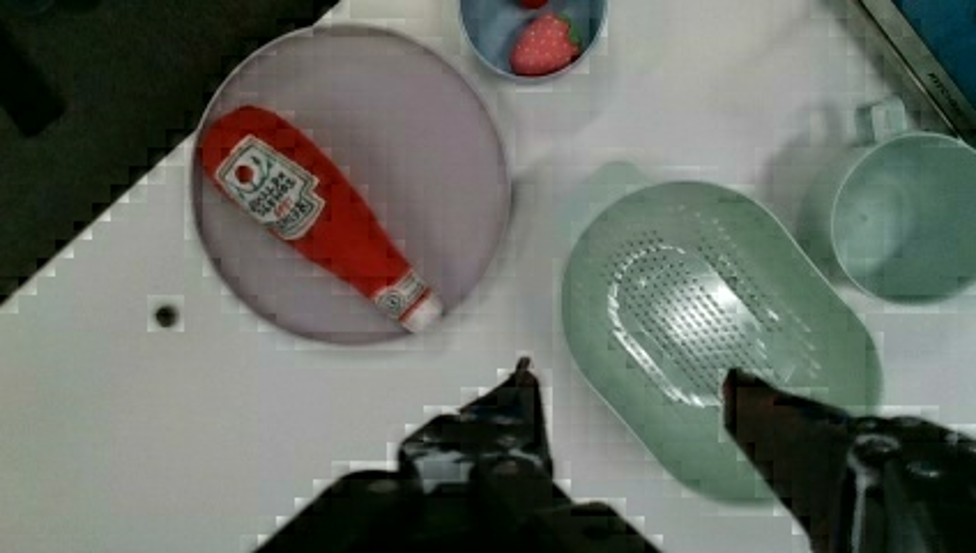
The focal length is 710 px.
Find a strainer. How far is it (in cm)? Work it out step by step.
Pixel: (712, 335)
Edge pixels: (619, 413), (803, 253)
Span in pixels = √((803 - 619)² + (413 - 253)²) = 244 px
Actual span ≈ 18.0 cm
Distance from the camera = focal length · actual span / span in pixels = 710 · 18.0 / 244 = 52.4 cm
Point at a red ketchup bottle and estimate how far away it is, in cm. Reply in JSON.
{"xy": [316, 217], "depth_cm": 50.6}
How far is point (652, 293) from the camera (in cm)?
56.3
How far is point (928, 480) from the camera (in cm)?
10.8
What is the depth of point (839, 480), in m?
0.13
